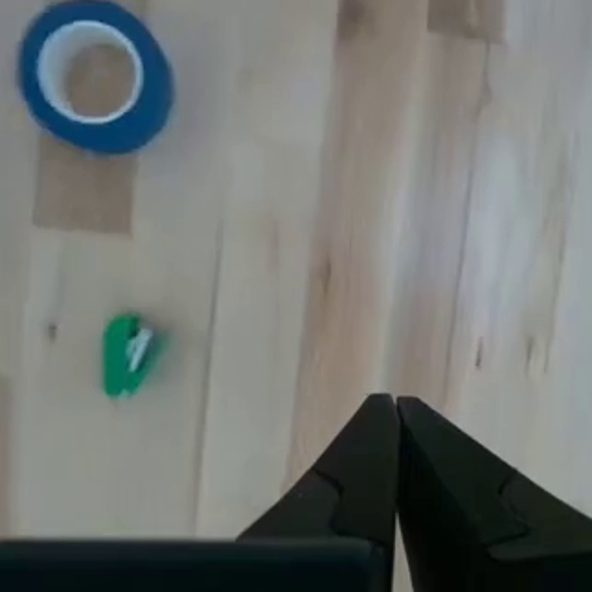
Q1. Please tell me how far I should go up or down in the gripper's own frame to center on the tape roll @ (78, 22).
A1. 0.084 meters up

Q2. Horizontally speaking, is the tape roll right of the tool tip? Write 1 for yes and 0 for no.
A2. 0

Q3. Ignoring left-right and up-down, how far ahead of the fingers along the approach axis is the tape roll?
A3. 0.185 meters

